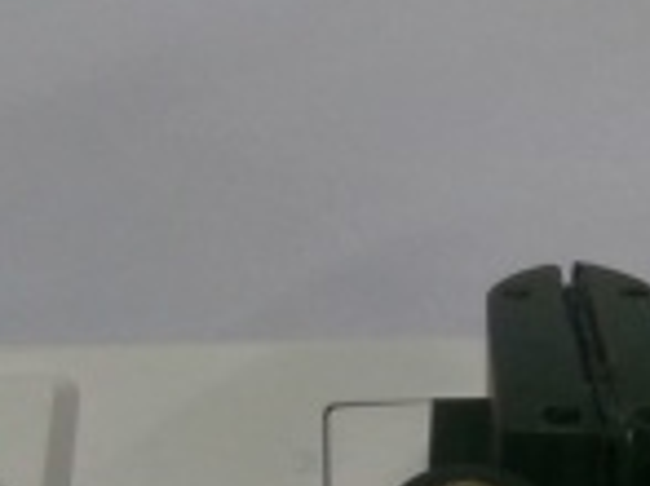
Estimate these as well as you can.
* **pixel (192, 72) range from camera:** 17.3 centimetres
* **pixel (46, 183) → pixel (369, 227) length:** 5.2 centimetres
* **Distance (pixel (457, 209), pixel (378, 280)):** 1.9 centimetres
* **lens-to-pixel (298, 165) distance:** 16.4 centimetres
* **pixel (378, 280) depth estimate:** 15.2 centimetres
